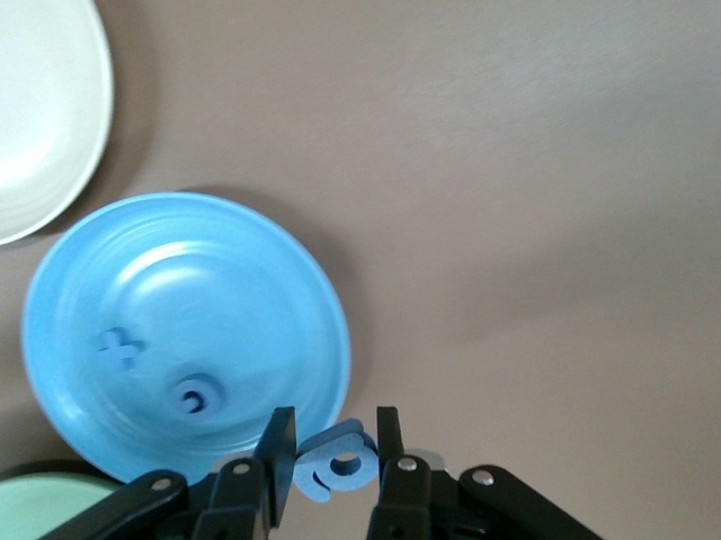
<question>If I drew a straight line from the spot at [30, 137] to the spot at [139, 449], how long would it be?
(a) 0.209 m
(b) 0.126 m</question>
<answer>(a) 0.209 m</answer>
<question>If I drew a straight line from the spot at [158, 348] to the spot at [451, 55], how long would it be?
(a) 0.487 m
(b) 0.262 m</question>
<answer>(b) 0.262 m</answer>
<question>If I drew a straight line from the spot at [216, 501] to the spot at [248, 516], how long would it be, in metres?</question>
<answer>0.015 m</answer>
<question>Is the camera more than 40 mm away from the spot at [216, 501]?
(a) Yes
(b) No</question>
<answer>(a) Yes</answer>
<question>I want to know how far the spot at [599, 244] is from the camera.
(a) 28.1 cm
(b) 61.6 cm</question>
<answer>(a) 28.1 cm</answer>
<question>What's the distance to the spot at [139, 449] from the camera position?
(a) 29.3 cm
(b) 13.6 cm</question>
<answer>(a) 29.3 cm</answer>
